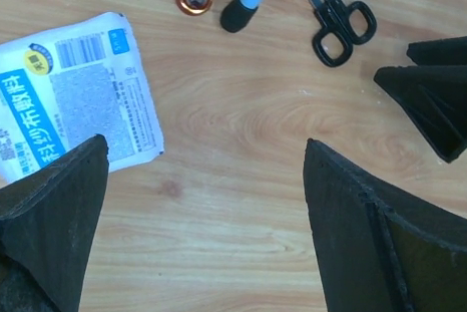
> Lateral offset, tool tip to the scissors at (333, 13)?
Right: 0.100 m.
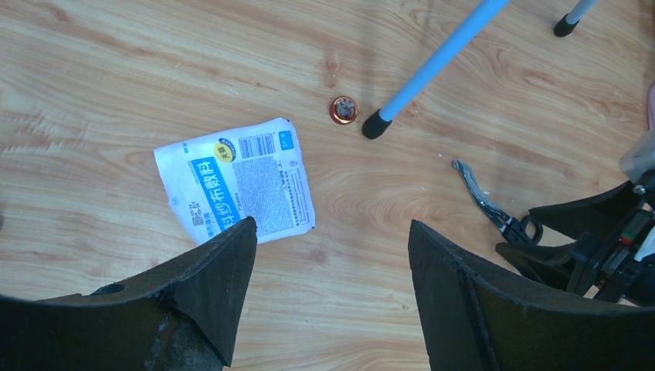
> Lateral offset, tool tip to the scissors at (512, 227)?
Right: 0.197 m.
